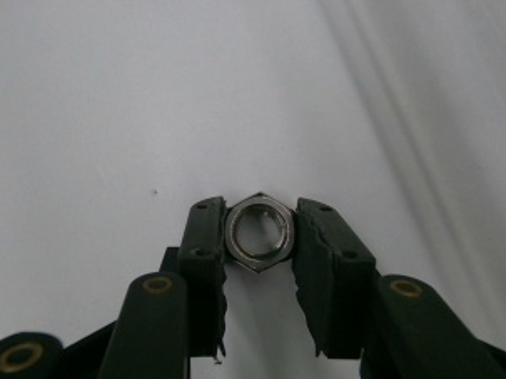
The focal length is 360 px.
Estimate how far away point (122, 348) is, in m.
0.053
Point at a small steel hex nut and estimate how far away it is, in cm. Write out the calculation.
Location: (259, 204)
Opposite edges: (244, 200), (276, 263)
Size in the image = √((276 - 244)² + (263 - 200)²) = 71 px
Real size ≈ 1.8 cm
Distance from the camera = focal length · real size / size in the image = 360 · 1.8 / 71 = 9.1 cm
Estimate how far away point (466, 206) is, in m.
0.113
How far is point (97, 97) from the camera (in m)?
0.130
